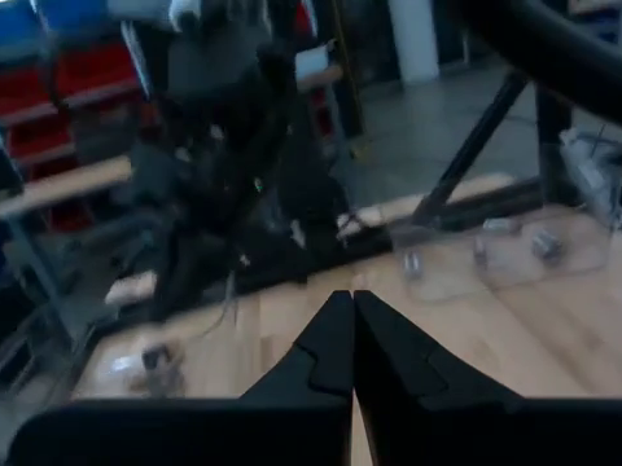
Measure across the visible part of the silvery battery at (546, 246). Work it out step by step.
Real span ~ 4.0 cm
Opposite edges: (533, 237), (560, 255)
Span in pixels = sqrt((560 - 533)**2 + (255 - 237)**2) = 32 px
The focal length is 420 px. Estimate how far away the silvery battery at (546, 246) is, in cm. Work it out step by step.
Distance = focal length * real span / span in pixels = 420 * 4.0 / 32 = 52.5 cm
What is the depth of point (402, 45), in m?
4.847
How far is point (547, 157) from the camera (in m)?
0.604
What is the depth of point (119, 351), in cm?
57.5
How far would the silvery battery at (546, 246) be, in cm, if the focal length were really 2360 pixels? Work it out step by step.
Distance = focal length * real span / span in pixels = 2360 * 4.0 / 32 = 295.0 cm
